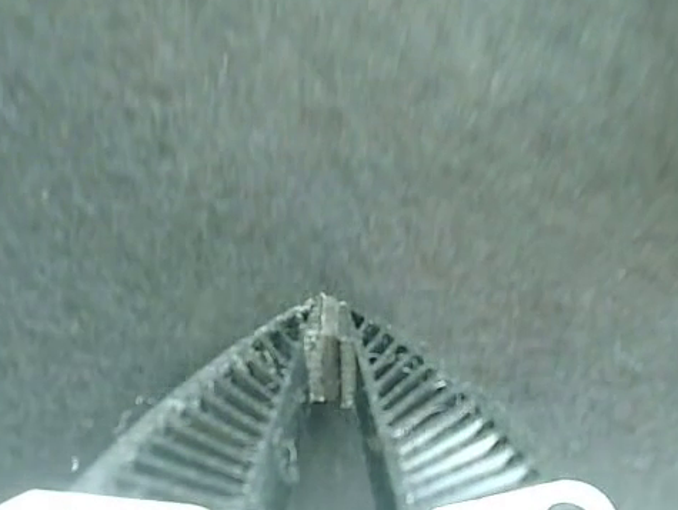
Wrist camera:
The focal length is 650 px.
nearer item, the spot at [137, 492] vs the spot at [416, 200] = the spot at [137, 492]
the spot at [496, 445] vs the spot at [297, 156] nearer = the spot at [496, 445]
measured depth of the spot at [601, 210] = 144 millimetres
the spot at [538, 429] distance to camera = 141 millimetres
